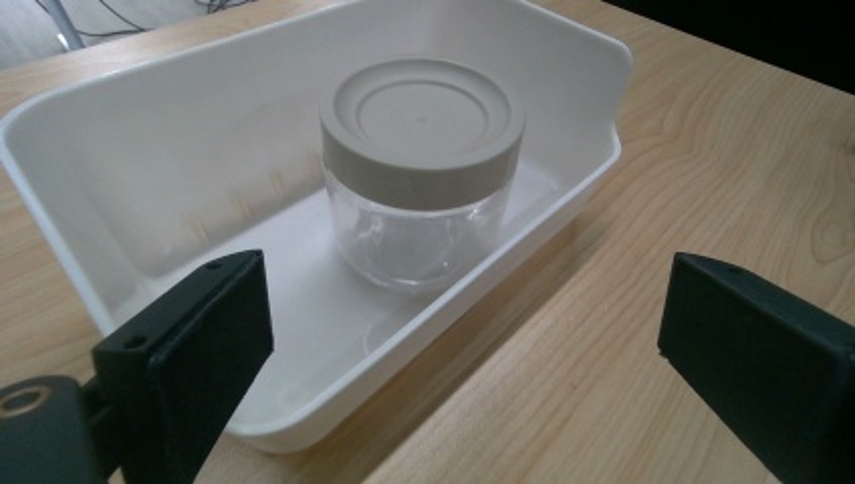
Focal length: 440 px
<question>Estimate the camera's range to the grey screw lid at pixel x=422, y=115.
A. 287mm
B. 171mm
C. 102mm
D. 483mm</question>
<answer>B</answer>
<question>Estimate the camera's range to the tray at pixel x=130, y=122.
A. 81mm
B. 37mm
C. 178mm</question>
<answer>C</answer>
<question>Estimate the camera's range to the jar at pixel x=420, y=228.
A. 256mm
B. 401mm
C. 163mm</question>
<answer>C</answer>
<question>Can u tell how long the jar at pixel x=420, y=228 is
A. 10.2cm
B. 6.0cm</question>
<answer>A</answer>
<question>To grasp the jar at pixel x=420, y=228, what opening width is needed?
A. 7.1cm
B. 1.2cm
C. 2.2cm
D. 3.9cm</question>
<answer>A</answer>
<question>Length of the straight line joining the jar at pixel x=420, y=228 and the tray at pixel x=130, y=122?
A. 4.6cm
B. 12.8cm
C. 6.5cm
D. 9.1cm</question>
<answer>B</answer>
